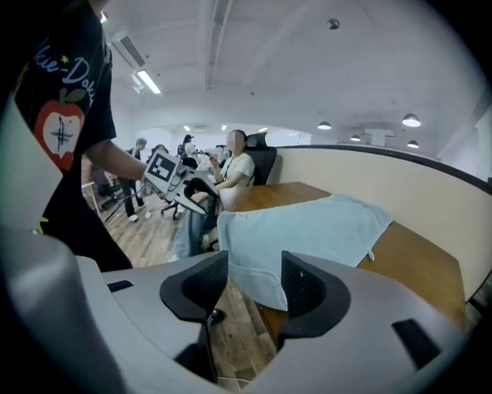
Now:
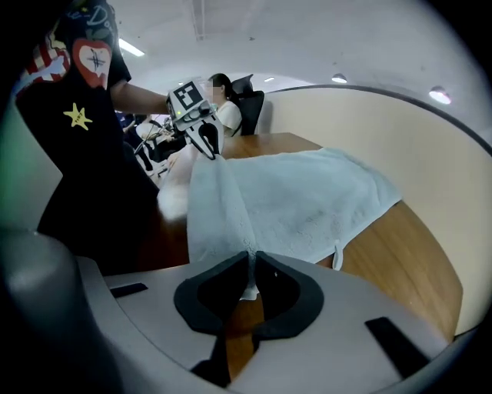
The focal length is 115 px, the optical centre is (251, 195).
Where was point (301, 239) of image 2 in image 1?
[350, 250]
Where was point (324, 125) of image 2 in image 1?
[329, 176]
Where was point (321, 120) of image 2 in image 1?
[327, 172]
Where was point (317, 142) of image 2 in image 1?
[326, 189]
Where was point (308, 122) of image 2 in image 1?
[316, 174]
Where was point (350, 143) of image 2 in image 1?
[350, 188]
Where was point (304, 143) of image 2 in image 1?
[314, 191]
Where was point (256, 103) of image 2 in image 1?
[266, 156]
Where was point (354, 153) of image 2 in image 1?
[355, 195]
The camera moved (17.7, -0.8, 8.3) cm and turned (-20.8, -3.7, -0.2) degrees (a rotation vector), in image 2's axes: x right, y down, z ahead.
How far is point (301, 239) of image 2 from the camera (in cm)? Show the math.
In image 1: (350, 250)
Lens distortion: too large to triangulate
Estimated depth ≈ 13.8 cm
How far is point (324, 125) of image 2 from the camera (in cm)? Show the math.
In image 1: (329, 176)
Lens distortion: too large to triangulate
Estimated depth ≈ 40.0 cm
